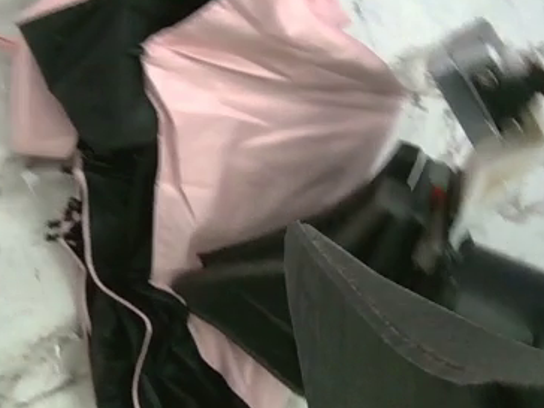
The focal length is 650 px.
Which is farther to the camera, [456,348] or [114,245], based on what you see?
[114,245]

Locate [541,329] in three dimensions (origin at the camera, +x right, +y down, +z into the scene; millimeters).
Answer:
(95, 45, 255)

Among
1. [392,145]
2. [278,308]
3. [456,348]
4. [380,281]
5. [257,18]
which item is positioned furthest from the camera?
[392,145]

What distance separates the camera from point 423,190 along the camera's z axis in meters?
0.259

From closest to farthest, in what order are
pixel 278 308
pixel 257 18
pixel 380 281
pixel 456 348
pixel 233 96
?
pixel 456 348, pixel 380 281, pixel 257 18, pixel 233 96, pixel 278 308

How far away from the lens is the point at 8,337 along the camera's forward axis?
27.9 cm

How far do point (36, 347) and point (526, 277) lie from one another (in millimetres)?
207

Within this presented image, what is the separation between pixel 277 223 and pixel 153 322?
0.075 m

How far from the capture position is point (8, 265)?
0.917ft

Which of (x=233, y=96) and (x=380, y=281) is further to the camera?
(x=233, y=96)

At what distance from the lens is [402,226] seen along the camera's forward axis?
24.2 cm

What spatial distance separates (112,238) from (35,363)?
69 millimetres

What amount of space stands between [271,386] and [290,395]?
0.040 m

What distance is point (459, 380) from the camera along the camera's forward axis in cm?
6.9

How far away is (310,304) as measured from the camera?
0.127 metres

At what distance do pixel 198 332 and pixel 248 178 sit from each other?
0.079 meters

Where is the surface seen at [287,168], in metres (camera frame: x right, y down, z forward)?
(0.006, -0.017, 0.299)

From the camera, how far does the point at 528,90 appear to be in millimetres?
229

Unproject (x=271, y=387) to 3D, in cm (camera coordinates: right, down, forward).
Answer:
(-0.2, 9.2, 33.8)

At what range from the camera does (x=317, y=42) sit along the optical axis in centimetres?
26.8

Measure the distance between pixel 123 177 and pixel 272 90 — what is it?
0.241 ft

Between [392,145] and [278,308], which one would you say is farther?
[392,145]

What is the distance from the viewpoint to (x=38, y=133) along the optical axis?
10.64 inches
